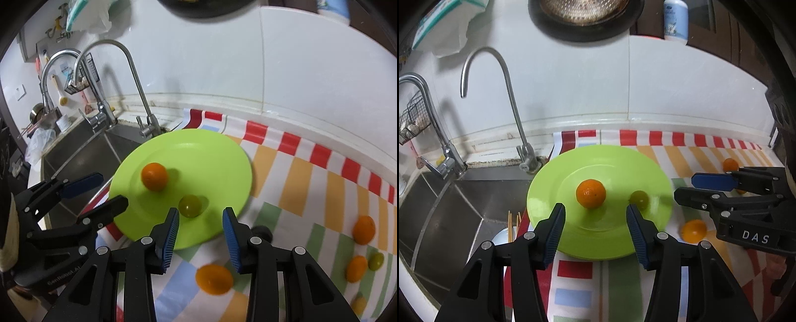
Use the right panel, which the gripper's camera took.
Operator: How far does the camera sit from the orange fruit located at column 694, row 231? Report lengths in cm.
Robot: roughly 14.9 cm
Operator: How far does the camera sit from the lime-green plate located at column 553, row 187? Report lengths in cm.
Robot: roughly 24.1 cm
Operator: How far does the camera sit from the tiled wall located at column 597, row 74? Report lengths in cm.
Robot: roughly 27.9 cm
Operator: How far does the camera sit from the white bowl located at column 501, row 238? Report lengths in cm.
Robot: roughly 19.0 cm
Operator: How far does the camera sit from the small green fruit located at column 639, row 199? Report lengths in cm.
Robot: roughly 19.9 cm
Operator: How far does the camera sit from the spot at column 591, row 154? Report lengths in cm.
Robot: roughly 29.6 cm
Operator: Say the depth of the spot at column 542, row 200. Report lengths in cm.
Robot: roughly 21.5 cm
